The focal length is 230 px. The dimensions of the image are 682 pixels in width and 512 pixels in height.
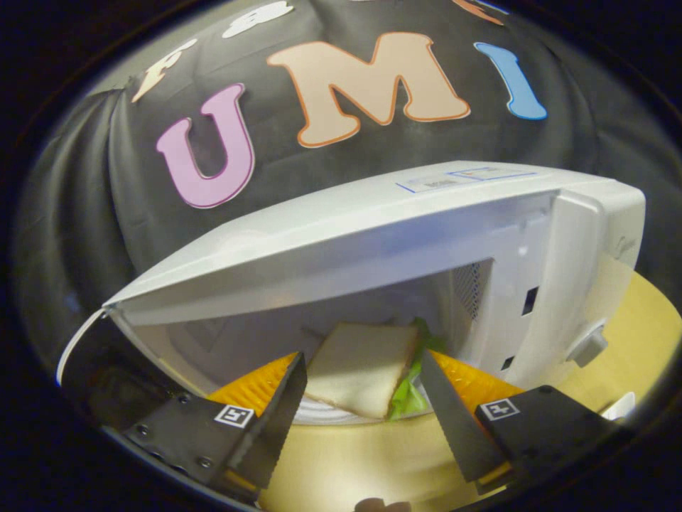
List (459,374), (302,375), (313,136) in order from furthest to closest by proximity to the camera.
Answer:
(313,136), (302,375), (459,374)

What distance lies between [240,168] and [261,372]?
463 mm

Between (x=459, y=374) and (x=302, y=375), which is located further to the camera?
(x=302, y=375)

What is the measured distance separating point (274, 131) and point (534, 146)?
62.0 cm

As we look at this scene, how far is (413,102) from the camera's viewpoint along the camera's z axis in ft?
1.136

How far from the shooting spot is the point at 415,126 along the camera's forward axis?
1.219ft

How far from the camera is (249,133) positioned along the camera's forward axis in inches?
15.54

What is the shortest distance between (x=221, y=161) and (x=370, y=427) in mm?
599

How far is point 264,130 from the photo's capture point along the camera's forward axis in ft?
1.294

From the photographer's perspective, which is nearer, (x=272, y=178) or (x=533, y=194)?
(x=533, y=194)

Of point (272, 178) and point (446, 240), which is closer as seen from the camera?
point (446, 240)

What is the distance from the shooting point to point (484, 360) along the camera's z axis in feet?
0.453

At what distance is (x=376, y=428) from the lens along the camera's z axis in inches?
7.46

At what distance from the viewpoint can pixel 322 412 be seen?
0.634 feet

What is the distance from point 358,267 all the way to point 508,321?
0.112 metres

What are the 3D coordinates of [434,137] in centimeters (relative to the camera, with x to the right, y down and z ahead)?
(18.4, -27.6, 37.9)

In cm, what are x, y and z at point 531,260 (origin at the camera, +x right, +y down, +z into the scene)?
(9.8, 0.2, 8.8)

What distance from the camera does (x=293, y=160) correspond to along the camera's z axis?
0.422 metres

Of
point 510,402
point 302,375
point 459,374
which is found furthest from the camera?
point 302,375

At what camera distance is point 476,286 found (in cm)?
12.7

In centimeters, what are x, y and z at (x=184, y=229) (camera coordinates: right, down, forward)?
(-41.2, -8.0, 49.3)

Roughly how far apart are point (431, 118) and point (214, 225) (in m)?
0.546

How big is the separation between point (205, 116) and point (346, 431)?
0.707m
